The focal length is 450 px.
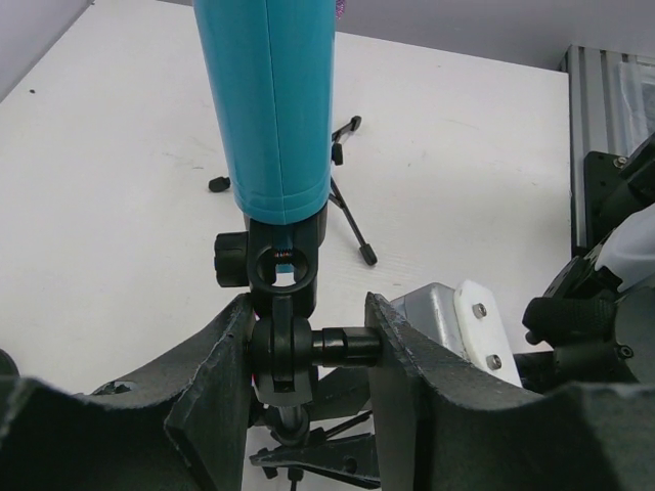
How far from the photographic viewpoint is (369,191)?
19.56 inches

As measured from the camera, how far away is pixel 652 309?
19.2 cm

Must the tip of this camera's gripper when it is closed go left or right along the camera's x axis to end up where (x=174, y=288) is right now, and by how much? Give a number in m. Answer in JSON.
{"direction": "left", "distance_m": 0.146}

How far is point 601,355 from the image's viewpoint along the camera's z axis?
0.190m

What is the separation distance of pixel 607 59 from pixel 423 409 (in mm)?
729

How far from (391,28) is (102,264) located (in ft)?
1.724

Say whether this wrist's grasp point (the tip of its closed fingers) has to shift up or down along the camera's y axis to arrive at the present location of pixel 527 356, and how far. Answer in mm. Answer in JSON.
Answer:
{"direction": "down", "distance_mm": 38}

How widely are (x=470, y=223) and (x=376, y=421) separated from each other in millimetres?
390

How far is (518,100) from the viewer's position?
0.577 meters

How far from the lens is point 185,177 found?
0.501 metres

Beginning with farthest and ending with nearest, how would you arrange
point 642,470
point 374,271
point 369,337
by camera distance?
point 374,271
point 369,337
point 642,470

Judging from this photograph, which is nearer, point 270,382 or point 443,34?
point 270,382

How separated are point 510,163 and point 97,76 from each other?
0.541 m

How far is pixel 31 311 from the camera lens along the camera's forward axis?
1.363ft

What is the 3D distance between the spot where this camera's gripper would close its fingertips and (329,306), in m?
0.280

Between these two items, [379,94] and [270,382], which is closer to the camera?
[270,382]

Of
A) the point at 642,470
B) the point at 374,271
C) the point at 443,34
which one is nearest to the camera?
the point at 642,470

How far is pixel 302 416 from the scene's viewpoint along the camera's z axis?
0.784ft

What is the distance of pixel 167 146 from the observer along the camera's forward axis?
20.64 inches

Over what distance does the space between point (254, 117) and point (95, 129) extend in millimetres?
516

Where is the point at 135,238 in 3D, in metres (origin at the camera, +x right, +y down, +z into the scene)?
(-0.200, -0.007, 0.459)

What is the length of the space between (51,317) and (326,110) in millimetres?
408

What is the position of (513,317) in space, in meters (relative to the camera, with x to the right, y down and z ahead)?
(0.177, 0.069, 0.424)

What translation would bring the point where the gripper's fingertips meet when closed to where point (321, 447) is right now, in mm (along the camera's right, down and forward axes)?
(1, 89, 88)

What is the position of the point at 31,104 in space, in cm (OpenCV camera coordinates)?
(-37.8, -17.9, 55.6)

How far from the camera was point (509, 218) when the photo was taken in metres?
0.484

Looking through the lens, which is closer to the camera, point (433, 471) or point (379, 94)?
point (433, 471)
